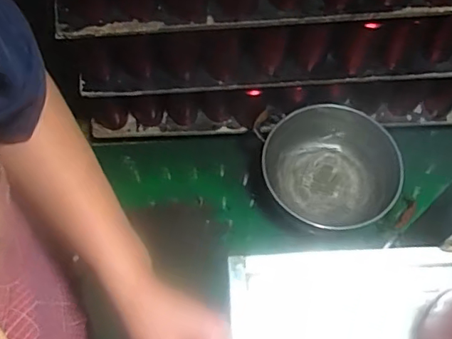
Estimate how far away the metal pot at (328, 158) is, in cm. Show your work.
Edge pixels: (260, 164), (403, 164)
Real size ≈ 36.2 cm
Size in pixels = 403 - 260 = 143 px
Focal length ≈ 530 px
Distance = focal length * real size / size in pixels = 530 * 36.2 / 143 = 134.2 cm
